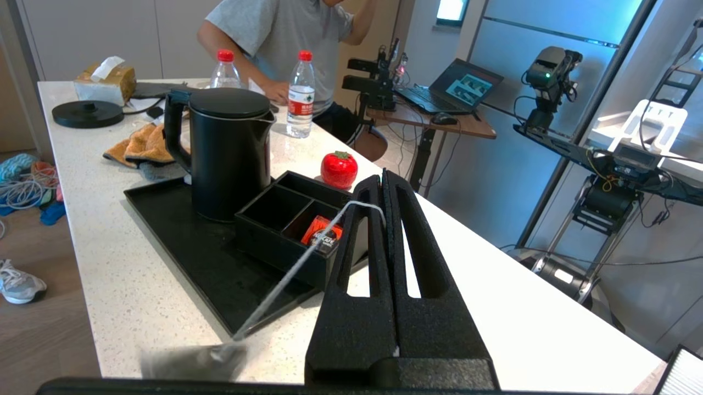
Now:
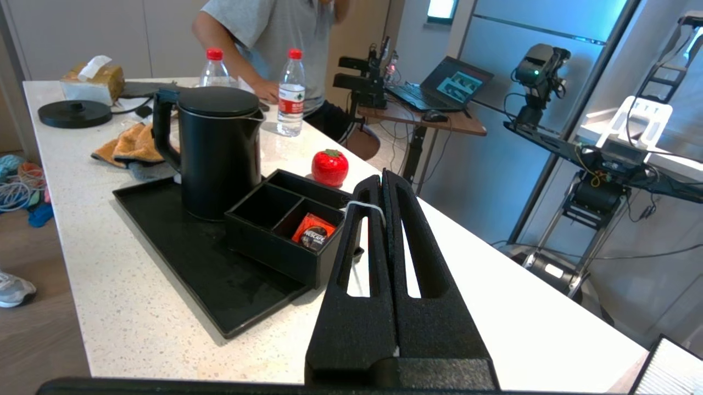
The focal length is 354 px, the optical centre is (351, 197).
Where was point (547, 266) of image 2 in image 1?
[556, 271]
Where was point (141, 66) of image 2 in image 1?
[153, 67]
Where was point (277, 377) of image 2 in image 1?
[285, 380]
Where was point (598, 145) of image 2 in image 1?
[610, 149]
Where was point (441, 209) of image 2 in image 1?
[449, 212]
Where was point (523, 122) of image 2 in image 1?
[533, 125]
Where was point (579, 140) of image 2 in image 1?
[590, 144]
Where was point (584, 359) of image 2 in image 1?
[597, 368]
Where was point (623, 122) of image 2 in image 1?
[636, 126]
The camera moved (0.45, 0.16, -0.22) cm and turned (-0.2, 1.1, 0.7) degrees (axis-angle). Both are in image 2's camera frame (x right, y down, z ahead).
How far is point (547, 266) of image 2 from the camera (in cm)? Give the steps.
In image 1: (556, 271)
Lens distortion: small
Corrected for the turn = (556, 271) rotated by (0.2, -1.1, -0.7) degrees = (548, 266)
Parallax in x = 548 − 547 = 1 px, too small to triangulate
Depth ≈ 120.9 cm
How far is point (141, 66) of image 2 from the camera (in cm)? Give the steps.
In image 1: (153, 67)
Lens distortion: small
Corrected for the turn = (153, 67) rotated by (0.2, -1.1, -0.7) degrees = (142, 67)
Parallax in x = 142 − 141 = 1 px, too small to triangulate
Depth ≈ 195.1 cm
